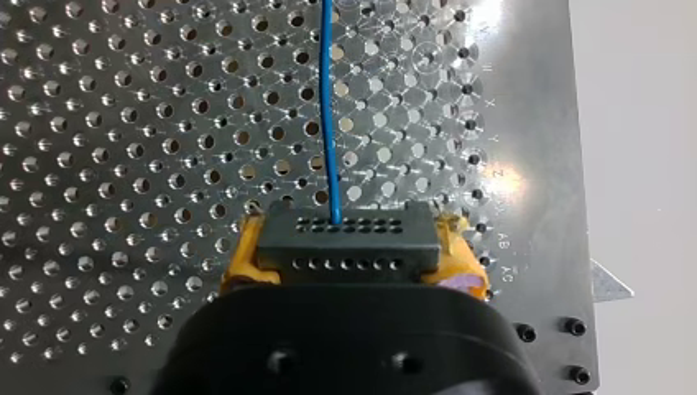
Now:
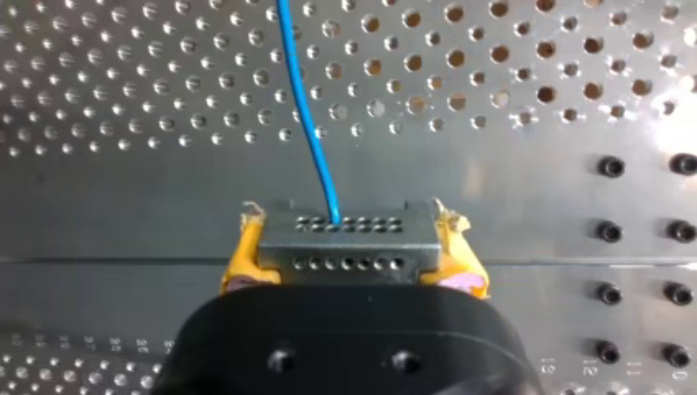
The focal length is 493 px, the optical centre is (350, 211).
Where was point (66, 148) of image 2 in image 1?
out of view
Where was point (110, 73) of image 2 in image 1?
out of view
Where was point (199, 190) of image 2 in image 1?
out of view
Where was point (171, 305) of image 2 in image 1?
out of view
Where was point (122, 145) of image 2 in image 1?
out of view
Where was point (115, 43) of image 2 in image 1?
out of view
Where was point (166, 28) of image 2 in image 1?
out of view
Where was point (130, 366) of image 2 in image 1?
out of view
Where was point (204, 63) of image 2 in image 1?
out of view
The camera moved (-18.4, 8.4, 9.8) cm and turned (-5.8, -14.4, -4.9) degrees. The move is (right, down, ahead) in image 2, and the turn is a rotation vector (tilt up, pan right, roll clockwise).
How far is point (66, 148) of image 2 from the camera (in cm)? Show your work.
Match in image 1: out of view, so can't triangulate
Depth ≈ 30.5 cm
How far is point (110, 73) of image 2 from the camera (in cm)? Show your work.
Match in image 1: out of view, so can't triangulate
Depth ≈ 28.8 cm
